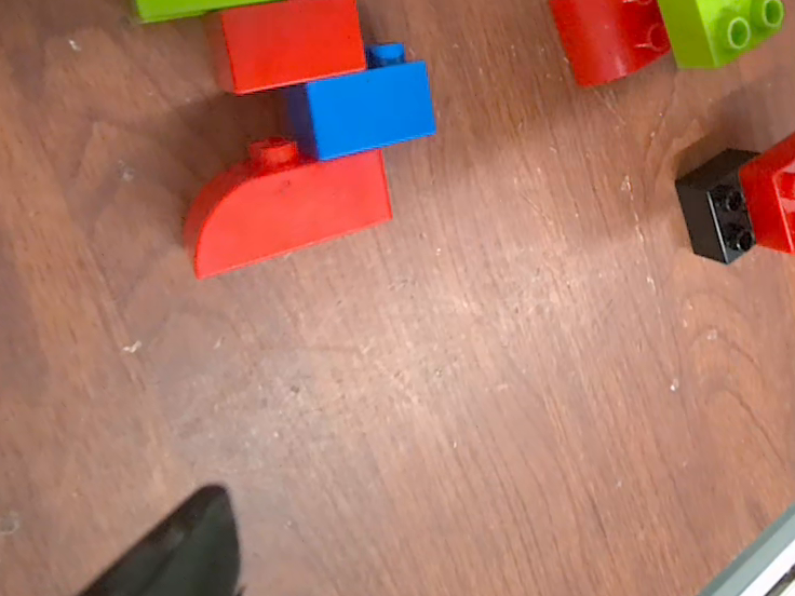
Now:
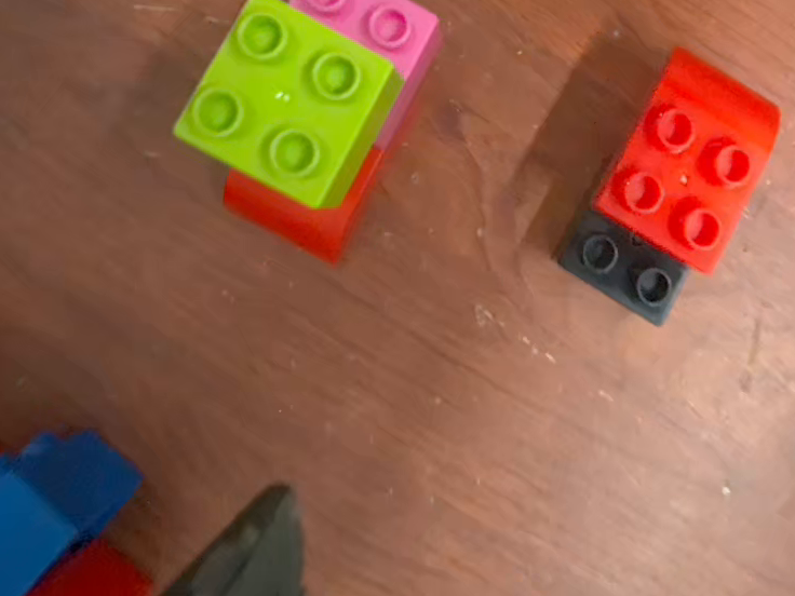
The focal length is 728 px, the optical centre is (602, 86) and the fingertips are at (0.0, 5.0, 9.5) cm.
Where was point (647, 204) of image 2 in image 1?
[788, 198]
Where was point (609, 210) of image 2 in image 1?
[753, 182]
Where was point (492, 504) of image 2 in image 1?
[565, 302]
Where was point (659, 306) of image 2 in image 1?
[732, 256]
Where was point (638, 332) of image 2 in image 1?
[687, 261]
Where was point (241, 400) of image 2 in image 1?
[480, 121]
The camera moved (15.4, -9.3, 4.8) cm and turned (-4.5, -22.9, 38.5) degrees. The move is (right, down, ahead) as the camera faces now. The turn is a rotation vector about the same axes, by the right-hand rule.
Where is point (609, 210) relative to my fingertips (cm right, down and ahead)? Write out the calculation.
Same point in image 1: (753, 182)
Lens distortion: small
With the camera's turn undone = (753, 182) rotated by (4.5, 22.9, -38.5) degrees = (1094, -104)
Disparity in x = 1094 - 609 = 485 px
Pixels from centre = 1094 - 602 = 492 px
Depth = (focal length * move right - pixels from centre * move ahead) / disparity = (728 * 15.4 - 492 * 4.8) / 485 = (11211.2 - 2361.6) / 485 = 8849.6 / 485 = 18.2 cm
Right of the camera ≈ 0.2 cm
Down from the camera ≈ 2.9 cm
Offset = (right, down, depth) - fingertips = (0.2, 2.9, 18.2) - (0.0, 5.0, 9.5) = (0.2, -2.1, 8.7) cm
Is that point where the fingertips would close? no
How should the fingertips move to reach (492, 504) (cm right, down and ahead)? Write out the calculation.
Same point in image 1: (565, 302)
Lens distortion: small
With the camera's turn undone = (565, 302) rotated by (4.5, 22.9, -38.5) degrees = (982, 136)
Disparity in x = 982 - 492 = 490 px
Pixels from centre = 982 - 602 = 380 px
Depth = (focal length * move right - pixels from centre * move ahead) / disparity = (728 * 15.4 - 380 * 4.8) / 490 = (11211.2 - 1824) / 490 = 9387.2 / 490 = 19.2 cm
Right of the camera ≈ -2.9 cm
Down from the camera ≈ 10.4 cm
Offset = (right, down, depth) - fingertips = (-2.9, 10.4, 19.2) - (0.0, 5.0, 9.5) = (-2.9, 5.4, 9.7) cm
Is that point where the fingertips would close? no
